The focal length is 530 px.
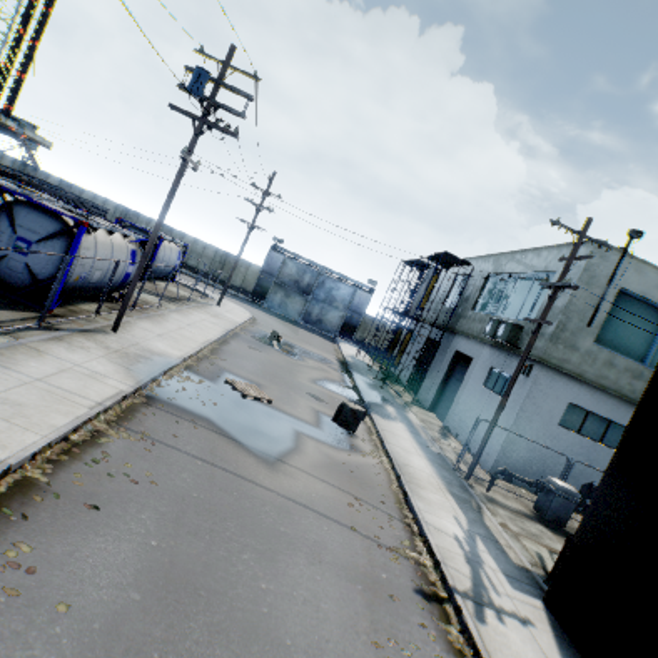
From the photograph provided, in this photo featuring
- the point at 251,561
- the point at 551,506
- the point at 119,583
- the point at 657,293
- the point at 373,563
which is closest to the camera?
the point at 119,583

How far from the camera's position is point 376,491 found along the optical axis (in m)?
14.2

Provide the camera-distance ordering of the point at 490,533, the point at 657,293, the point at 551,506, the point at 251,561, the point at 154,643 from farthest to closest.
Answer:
the point at 657,293 > the point at 551,506 > the point at 490,533 > the point at 251,561 > the point at 154,643

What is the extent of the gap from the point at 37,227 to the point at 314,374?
1533cm

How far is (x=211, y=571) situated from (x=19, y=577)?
2.54m

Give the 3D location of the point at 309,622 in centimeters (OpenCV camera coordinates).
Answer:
(-27, 409, 754)

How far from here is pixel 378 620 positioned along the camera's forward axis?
834 centimetres

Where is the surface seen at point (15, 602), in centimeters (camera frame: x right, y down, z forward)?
(-330, 288, 562)

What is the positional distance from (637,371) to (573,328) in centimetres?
304

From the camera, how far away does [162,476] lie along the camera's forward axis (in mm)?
9738

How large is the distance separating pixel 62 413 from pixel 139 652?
5.50 meters

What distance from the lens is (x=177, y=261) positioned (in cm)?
3682

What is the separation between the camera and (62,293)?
56.1 feet

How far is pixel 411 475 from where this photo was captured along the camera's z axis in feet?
54.0

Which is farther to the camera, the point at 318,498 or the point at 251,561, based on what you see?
the point at 318,498

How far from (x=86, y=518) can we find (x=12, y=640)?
2.41 metres

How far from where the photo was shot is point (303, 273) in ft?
180

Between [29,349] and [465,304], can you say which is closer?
[29,349]

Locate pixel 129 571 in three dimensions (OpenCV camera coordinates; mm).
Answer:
(-2564, 3117, 6867)

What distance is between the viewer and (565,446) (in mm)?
21273

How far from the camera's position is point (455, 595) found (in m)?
9.87

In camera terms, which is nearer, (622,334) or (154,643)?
(154,643)

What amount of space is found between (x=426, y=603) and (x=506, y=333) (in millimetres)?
15421
